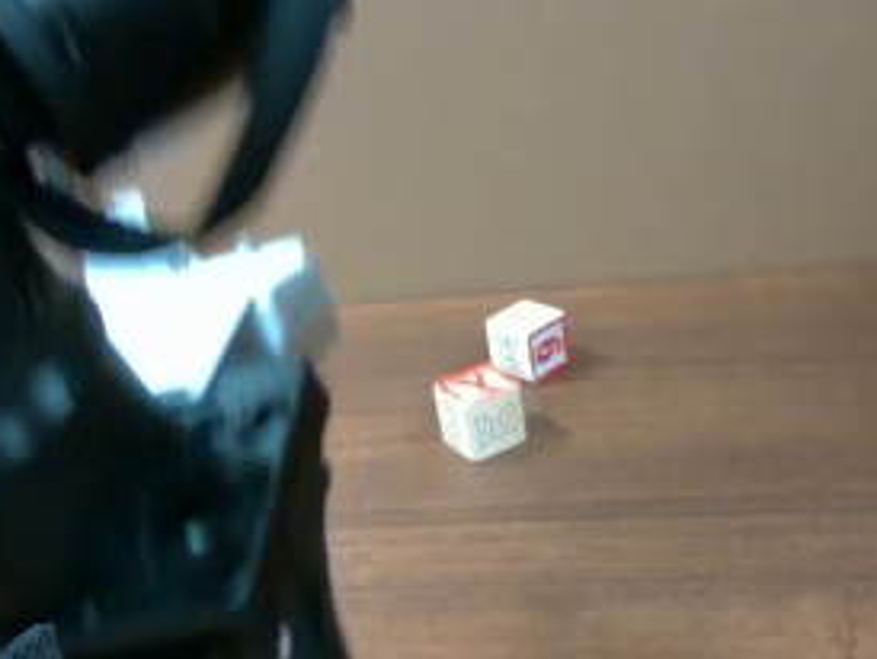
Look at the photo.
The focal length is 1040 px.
Q1. Grasp planning: width of the pale block near 481,407, in millimeters? Roughly is fine. Reply in plain English.
A1. A gripper closing on the pale block near 481,407 needs an opening of about 38 mm.

Q2. need distance the pale block near 481,407 to the wooden cube near 529,327
(Unit: millimeters) Roughly is fine. Reply in plain English.
A2. The segment joining the pale block near 481,407 and the wooden cube near 529,327 has a length of 69 mm.

